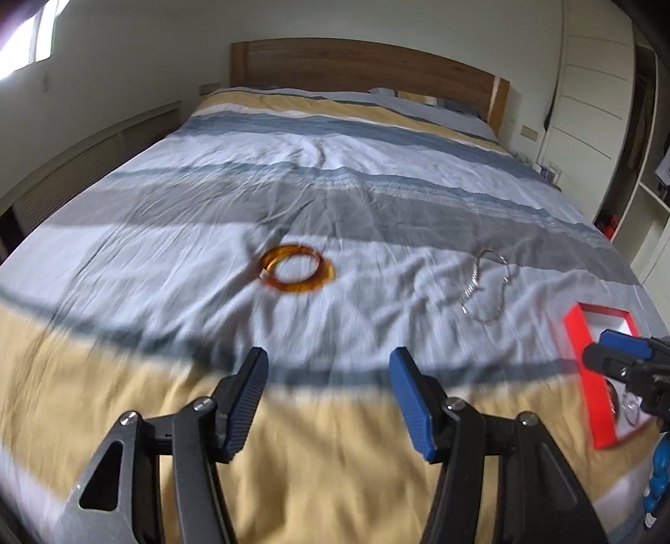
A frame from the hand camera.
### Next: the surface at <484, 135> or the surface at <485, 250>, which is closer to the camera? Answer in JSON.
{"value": "surface at <485, 250>"}

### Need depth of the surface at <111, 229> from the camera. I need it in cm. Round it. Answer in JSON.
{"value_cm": 31}

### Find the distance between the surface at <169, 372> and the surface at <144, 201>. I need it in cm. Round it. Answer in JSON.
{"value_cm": 37}

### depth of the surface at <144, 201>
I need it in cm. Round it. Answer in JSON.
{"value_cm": 39}

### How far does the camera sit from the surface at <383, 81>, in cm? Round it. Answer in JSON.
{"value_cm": 133}

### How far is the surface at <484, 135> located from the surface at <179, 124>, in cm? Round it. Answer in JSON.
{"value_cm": 209}

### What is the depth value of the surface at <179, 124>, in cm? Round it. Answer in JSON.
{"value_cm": 155}

